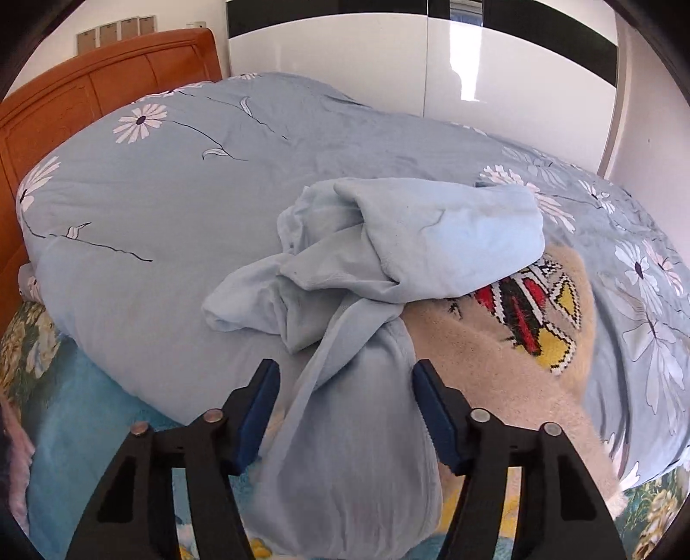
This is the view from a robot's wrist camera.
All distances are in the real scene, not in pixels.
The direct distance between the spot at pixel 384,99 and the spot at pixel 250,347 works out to 50.3 inches.
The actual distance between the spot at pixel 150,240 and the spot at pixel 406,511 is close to 14.4 inches.
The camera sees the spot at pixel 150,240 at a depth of 10.4 inches.
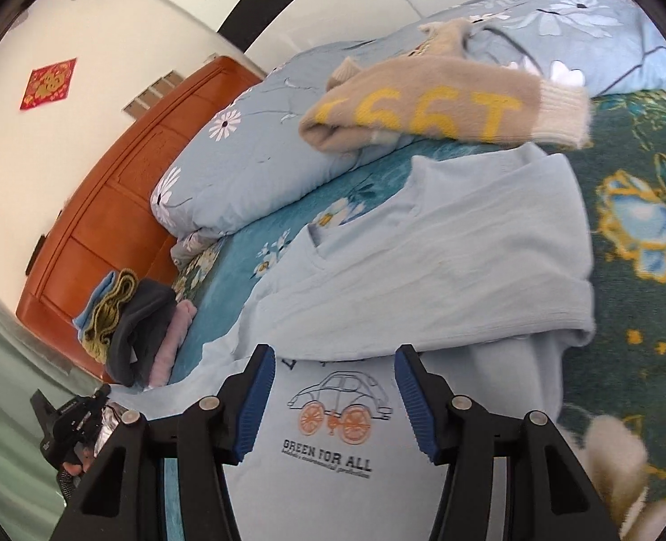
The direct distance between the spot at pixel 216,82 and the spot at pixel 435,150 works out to 58.2 inches.
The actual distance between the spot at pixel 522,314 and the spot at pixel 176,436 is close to 5.7 inches.
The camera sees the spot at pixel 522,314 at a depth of 4.1 inches.
